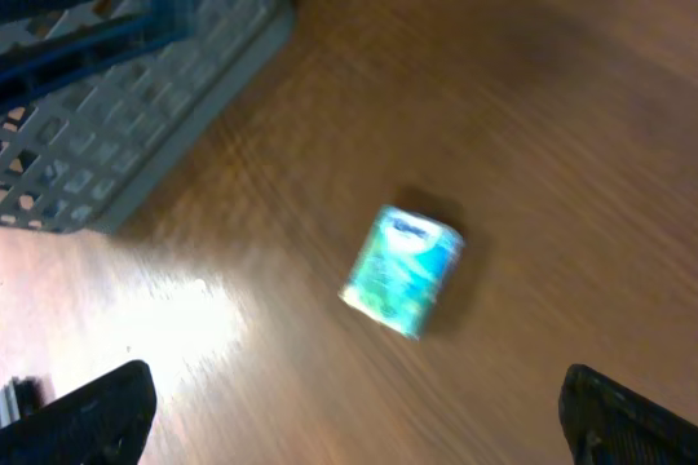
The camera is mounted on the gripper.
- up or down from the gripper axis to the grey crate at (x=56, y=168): down
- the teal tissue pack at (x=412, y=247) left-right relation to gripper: right
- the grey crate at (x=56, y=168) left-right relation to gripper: left
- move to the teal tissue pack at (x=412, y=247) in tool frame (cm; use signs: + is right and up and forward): [4, -5, 18]
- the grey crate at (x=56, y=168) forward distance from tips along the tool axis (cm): 27
